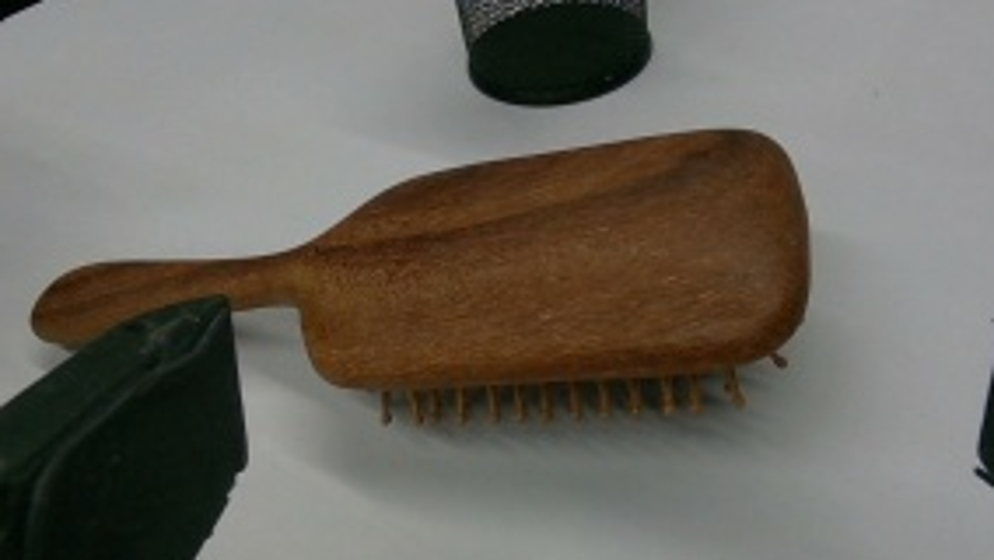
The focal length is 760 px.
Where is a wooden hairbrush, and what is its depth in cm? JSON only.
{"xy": [544, 281], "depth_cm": 17.6}
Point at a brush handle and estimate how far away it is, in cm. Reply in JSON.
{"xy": [103, 295], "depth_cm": 23.0}
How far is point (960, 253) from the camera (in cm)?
22.4
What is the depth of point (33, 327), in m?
0.24
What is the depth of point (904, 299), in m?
0.21
